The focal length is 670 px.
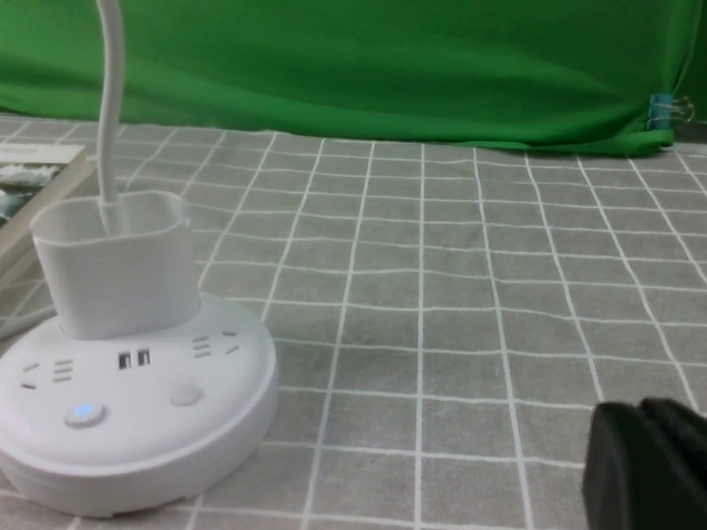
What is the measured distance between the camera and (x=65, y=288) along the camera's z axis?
320mm

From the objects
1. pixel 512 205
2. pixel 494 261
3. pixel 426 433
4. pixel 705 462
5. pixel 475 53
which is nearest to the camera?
pixel 705 462

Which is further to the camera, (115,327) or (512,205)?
(512,205)

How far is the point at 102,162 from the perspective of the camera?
0.323 m

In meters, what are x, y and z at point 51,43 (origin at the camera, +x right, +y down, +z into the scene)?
(-0.272, -0.200, 0.627)

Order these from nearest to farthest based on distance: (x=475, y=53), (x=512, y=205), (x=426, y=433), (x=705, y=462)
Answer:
(x=705, y=462) < (x=426, y=433) < (x=512, y=205) < (x=475, y=53)

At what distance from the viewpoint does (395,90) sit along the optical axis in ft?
2.001

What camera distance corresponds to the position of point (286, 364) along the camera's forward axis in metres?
0.361

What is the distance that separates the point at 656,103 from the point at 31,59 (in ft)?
1.858

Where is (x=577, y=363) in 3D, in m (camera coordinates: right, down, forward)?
(0.123, 0.054, 0.362)

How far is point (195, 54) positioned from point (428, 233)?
292mm

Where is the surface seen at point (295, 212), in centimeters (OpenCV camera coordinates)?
(-4.3, -4.0, 50.6)

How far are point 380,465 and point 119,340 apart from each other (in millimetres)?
140

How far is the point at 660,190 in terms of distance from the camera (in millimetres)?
543

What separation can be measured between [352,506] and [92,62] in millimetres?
507

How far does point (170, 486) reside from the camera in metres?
0.281

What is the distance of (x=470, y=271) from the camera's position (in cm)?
43.8

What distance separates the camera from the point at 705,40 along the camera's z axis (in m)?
0.567

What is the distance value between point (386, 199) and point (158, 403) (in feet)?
0.915

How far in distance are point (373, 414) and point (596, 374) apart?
0.124 meters

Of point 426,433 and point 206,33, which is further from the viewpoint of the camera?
point 206,33

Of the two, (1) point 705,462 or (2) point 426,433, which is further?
(2) point 426,433

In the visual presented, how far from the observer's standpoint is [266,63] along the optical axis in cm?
61.4
